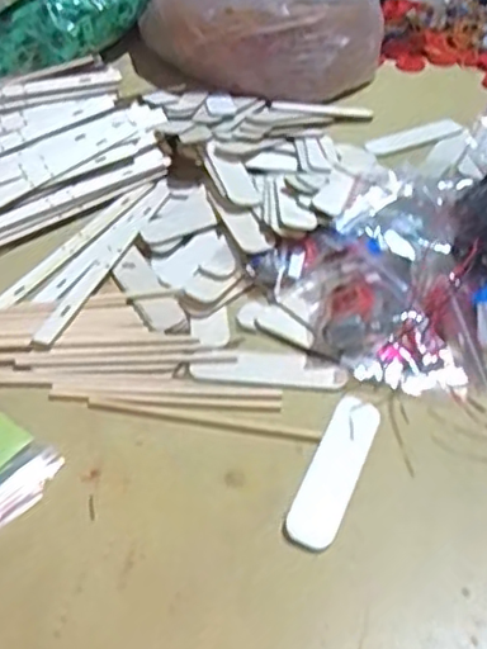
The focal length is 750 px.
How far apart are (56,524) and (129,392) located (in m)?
0.10

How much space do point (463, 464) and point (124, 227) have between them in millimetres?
316

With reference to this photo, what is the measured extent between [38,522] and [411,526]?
20.7 centimetres

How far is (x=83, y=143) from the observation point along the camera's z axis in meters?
0.65

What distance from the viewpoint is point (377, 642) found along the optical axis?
378mm

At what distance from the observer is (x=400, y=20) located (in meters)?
0.86

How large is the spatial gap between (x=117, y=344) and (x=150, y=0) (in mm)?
467

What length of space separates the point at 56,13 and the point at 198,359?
0.45 meters

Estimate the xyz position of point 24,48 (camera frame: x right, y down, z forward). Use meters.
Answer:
(-0.218, -0.274, 0.720)

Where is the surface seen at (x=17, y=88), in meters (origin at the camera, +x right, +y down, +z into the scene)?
(-0.201, -0.209, 0.643)

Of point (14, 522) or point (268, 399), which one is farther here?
point (268, 399)

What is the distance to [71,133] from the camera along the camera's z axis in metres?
0.65

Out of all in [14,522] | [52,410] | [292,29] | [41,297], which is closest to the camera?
[14,522]

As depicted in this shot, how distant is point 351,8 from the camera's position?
29.26 inches

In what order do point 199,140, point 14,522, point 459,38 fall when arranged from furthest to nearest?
point 459,38, point 199,140, point 14,522

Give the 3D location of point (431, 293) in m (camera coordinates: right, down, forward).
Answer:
(0.126, -0.021, 0.502)

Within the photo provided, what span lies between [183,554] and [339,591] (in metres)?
0.08

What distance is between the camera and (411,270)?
0.51 meters

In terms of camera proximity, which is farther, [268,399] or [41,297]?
[41,297]

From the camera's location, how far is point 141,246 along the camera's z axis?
1.931ft

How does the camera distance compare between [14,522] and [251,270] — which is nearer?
[14,522]

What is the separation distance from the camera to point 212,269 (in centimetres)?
55.7

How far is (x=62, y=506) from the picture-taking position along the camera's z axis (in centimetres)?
43.2
